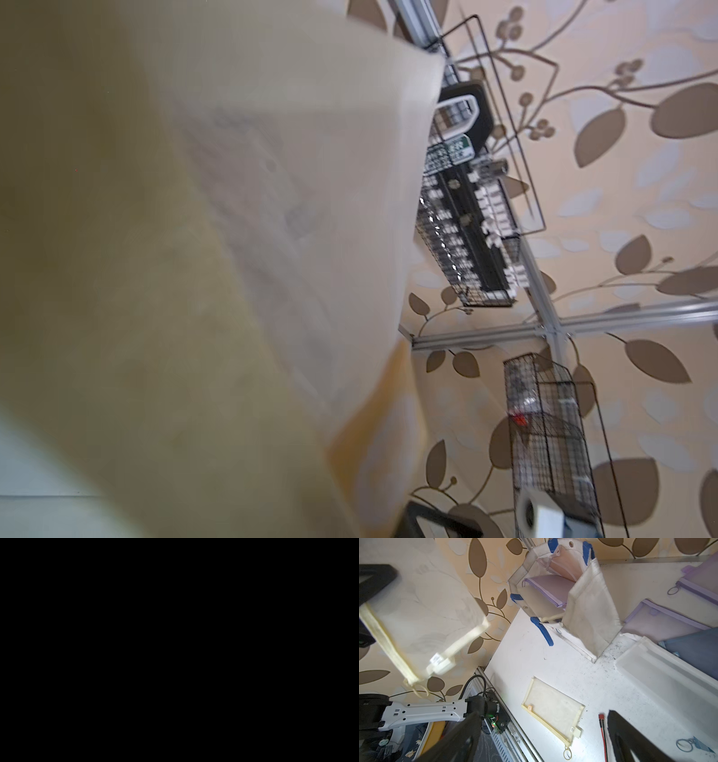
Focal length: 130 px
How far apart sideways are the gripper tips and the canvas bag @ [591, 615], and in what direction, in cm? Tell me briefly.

About 12.4 cm to the right, I think.

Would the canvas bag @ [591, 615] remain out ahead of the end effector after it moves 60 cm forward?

No.

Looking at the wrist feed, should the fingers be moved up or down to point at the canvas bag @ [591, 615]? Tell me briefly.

Up in the wrist-cam view.

